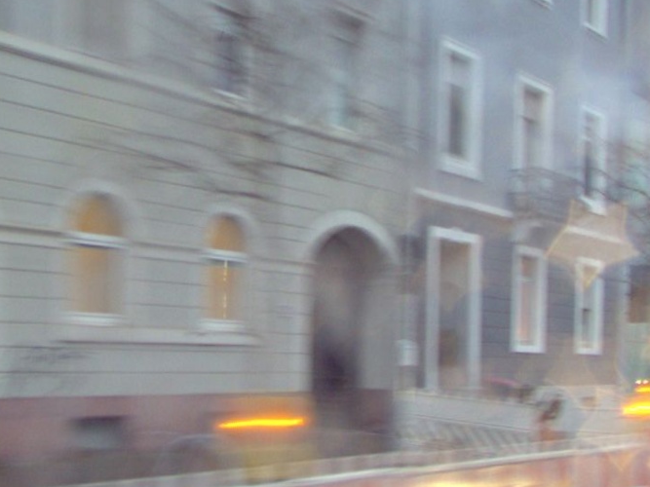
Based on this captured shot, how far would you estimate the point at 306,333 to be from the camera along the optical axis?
796 inches

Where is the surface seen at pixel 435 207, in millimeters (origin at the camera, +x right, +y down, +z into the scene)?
(2087, -638, 19979)

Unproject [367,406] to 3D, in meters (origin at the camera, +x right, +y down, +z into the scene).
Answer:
(0.80, 3.00, 18.78)

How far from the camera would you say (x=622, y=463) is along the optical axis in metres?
6.92

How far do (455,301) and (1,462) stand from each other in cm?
1267

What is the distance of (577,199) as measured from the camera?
23.6 meters

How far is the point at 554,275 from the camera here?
24.5 m

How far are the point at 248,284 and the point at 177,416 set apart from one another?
2.62 metres

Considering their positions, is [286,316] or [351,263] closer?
[286,316]

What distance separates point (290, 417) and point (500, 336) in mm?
7607

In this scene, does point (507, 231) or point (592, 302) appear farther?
point (592, 302)

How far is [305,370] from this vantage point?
20.1 metres

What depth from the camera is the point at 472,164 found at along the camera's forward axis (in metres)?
21.0

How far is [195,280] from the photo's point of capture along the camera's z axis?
1435 centimetres

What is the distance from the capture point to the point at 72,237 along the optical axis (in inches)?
494

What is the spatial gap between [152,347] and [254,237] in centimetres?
284

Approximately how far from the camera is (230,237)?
1590 centimetres

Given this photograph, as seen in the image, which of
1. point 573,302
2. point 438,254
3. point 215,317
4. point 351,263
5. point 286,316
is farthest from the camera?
point 573,302

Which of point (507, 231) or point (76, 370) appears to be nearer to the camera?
point (76, 370)

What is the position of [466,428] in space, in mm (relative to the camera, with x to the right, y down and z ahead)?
(1953, 2514, 14056)

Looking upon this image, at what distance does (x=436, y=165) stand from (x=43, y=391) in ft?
34.2

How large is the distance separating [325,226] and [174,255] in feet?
12.3

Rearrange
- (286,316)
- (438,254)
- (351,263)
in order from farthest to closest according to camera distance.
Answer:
(438,254) → (351,263) → (286,316)
